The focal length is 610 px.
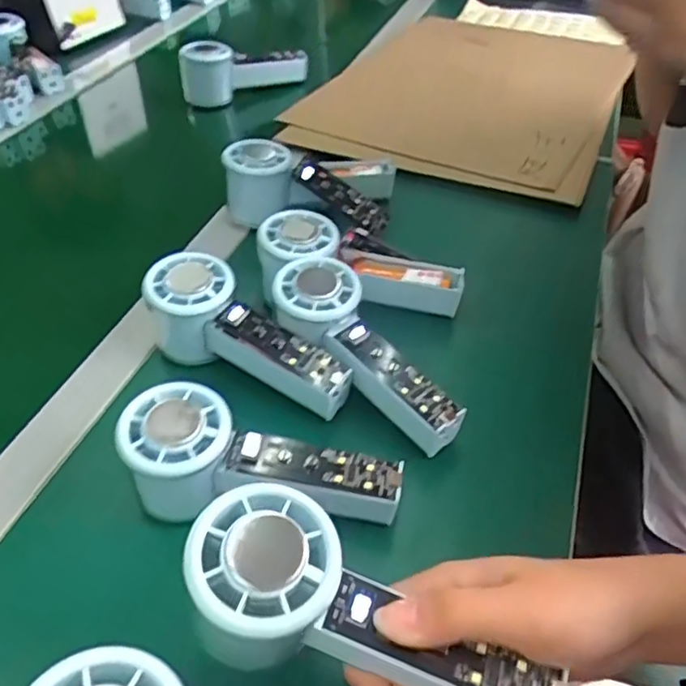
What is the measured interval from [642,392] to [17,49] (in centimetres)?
80.6

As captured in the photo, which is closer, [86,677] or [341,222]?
[86,677]

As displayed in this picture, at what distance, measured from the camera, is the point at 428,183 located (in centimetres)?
58.1

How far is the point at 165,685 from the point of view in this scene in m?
0.21

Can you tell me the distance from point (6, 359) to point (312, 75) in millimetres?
1008

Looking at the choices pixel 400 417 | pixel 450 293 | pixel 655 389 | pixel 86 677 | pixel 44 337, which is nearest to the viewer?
pixel 86 677

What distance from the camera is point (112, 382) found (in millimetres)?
424

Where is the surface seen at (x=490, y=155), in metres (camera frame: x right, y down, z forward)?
(0.276, -0.352, 1.144)

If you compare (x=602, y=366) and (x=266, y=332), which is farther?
(x=602, y=366)

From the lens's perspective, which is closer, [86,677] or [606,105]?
[86,677]

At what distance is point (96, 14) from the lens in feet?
2.74

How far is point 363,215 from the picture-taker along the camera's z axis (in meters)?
0.53

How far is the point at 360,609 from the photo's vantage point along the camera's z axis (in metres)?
0.23

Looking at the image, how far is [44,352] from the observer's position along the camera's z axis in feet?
4.96

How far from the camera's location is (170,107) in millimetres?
992

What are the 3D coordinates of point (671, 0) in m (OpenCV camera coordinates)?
(0.137, -0.143, 0.255)

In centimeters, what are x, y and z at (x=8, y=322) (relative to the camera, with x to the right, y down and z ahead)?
(-79.1, -4.9, 144.5)

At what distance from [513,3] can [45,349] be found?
4.182ft

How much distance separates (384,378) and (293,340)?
65 mm

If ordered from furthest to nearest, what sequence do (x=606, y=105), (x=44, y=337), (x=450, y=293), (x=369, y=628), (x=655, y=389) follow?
(x=44, y=337) → (x=606, y=105) → (x=655, y=389) → (x=450, y=293) → (x=369, y=628)

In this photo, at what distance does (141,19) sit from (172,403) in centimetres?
79.5

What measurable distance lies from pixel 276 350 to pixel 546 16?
3.103 ft

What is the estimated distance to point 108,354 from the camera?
0.45 meters
